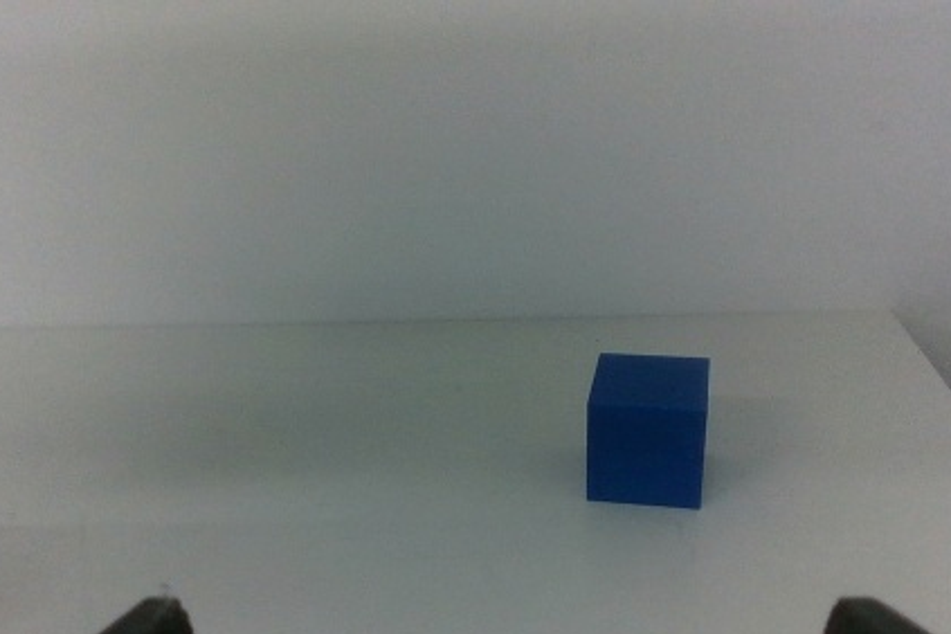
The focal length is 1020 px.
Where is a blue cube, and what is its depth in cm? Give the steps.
Pixel: (648, 390)
Opposite edges: (642, 502), (650, 356)
Size in pixels = sqrt((650 - 642)^2 + (502 - 356)^2) = 146 px
Real size: about 6.7 cm
Depth = focal length * real size / size in pixels = 1020 * 6.7 / 146 = 46.8 cm
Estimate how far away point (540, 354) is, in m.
0.598
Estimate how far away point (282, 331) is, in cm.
64.4
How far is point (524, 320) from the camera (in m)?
0.647
